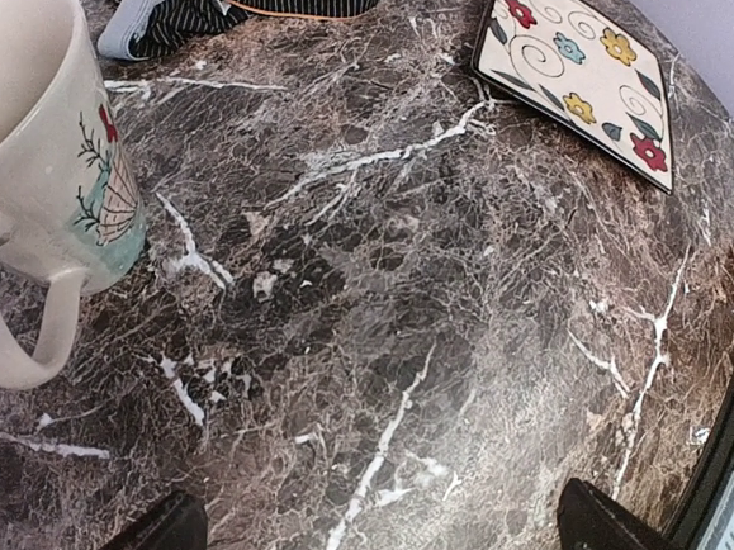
<question>Would a gripper entering from the left border of the photo reach the mug sooner than one entering from the right border?</question>
<answer>yes</answer>
<question>If this photo were flipped horizontally, which side would the striped cloth at pixel [160, 13] be on, right or left?</question>
<answer>right</answer>
<question>If you were aiming the camera, would you swing it left or right to put the mug dead centre?</question>
<answer>left</answer>
